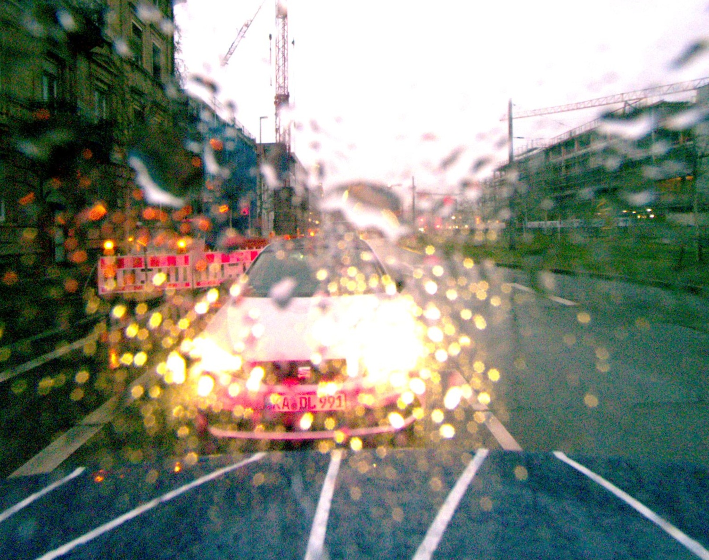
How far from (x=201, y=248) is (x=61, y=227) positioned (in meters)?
7.28

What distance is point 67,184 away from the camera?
1462 centimetres

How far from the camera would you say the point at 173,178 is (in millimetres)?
22561

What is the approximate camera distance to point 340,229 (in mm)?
19299

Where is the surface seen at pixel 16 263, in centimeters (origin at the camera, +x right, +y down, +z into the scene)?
(-965, -49, 1193)

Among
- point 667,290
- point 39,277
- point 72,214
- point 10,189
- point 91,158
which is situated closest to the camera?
point 667,290

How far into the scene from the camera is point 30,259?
12.5 metres

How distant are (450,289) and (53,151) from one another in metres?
12.2

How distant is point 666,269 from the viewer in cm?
1558

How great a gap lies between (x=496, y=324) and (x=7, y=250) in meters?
12.9

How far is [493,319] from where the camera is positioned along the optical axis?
769 centimetres

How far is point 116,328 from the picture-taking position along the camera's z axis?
10.1 meters

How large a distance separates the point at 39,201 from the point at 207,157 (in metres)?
10.9

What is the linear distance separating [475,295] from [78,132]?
47.6ft

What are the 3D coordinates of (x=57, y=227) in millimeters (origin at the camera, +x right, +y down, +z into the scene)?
(-10535, -1894, 14734)

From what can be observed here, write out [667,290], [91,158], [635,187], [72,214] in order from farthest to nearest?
[635,187]
[72,214]
[91,158]
[667,290]

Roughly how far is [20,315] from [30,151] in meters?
6.41

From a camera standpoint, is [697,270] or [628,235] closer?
[697,270]

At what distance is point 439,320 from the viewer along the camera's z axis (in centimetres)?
771

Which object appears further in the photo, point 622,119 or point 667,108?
point 622,119

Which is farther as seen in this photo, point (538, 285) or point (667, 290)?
point (538, 285)

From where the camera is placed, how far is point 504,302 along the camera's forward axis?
9.23 metres

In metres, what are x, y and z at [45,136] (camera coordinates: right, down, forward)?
(-9.10, -4.24, 11.92)
